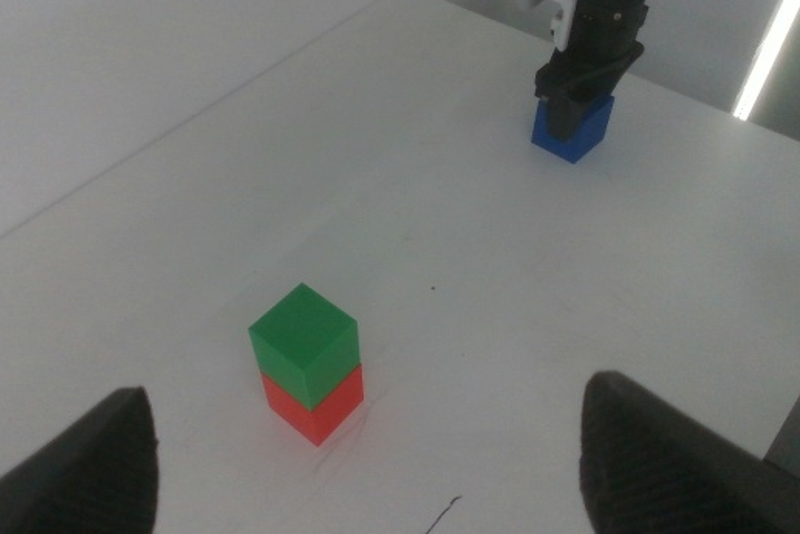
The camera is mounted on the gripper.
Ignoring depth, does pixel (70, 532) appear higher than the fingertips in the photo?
no
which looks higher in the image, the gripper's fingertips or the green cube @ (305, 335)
the green cube @ (305, 335)
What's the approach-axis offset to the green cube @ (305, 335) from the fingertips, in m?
0.297
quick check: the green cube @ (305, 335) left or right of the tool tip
left
